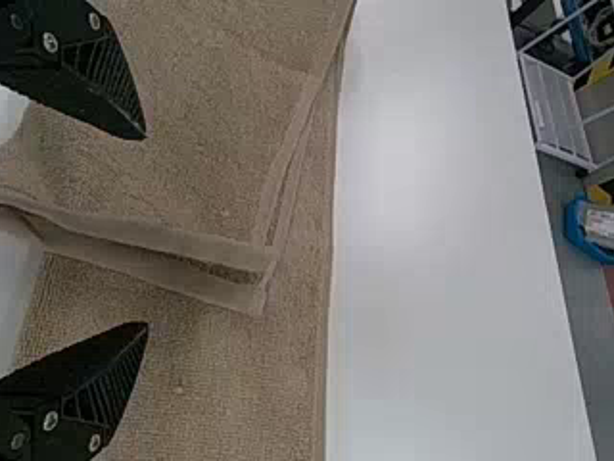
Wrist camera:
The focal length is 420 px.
**Which one is deeper in the image, the point at column 522, row 329 or the point at column 233, row 296?**
The point at column 522, row 329, I'd say.

**How far away from the viewer does the point at column 330, row 181 sit?**
318 mm, roughly.

**What distance separates the point at column 386, row 317 from the camera?**
Around 302 mm.

**How far apart are the point at column 522, row 329 and the point at column 233, row 296 in real space, point to point?**
~256 mm

**Work out how far the point at column 367, row 337 is from the camera's viewpoint.**
About 290 mm.

**Quick one: depth of the point at column 453, row 331?**
Maybe 325 mm.

